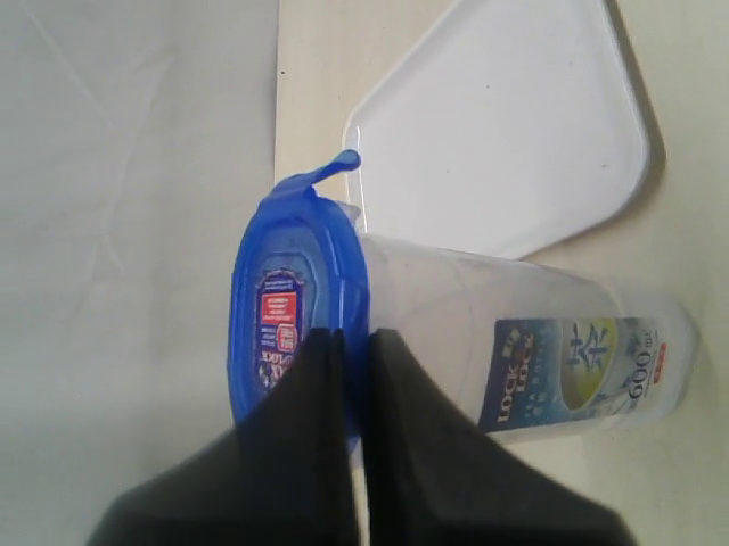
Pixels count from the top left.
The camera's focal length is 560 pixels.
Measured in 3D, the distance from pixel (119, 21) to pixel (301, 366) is sixty-three centimetres.
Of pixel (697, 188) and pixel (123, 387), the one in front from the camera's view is pixel (697, 188).
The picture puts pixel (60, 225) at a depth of fifty-five centimetres.
